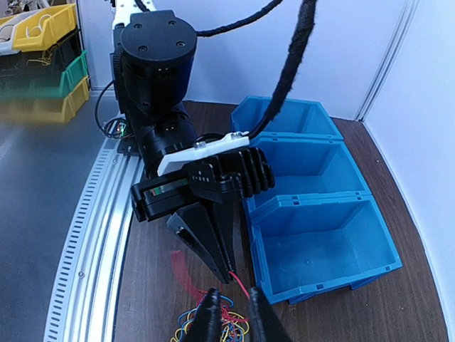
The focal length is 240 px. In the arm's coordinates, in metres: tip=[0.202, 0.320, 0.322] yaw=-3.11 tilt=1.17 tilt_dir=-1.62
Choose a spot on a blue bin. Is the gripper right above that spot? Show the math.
Blue bin: at (315, 246)
Where the gripper would land: (202, 337)
Gap right in the picture ≈ 0.217 m
Gap up in the picture ≈ 0.171 m
Picture right, in the arm's axes = (cos(yaw), sin(yaw)) = (cos(-3.11), sin(-3.11)) = (-1.000, -0.032)
Picture up, in the arm's axes = (-sin(yaw), cos(yaw)) = (0.032, -1.000)
Move = gap right × picture right + gap up × picture up = 0.217 × (-1.000, -0.032) + 0.171 × (0.032, -1.000) = (-0.212, -0.178) m
Target = tip + move = (0.202, 0.320) + (-0.212, -0.178) = (-0.010, 0.142) m
Length of the move = √((-0.212)² + (-0.178)²) = 0.277 m
Lined up (within 0.02 m)? 0.277 ≥ 0.02, so no
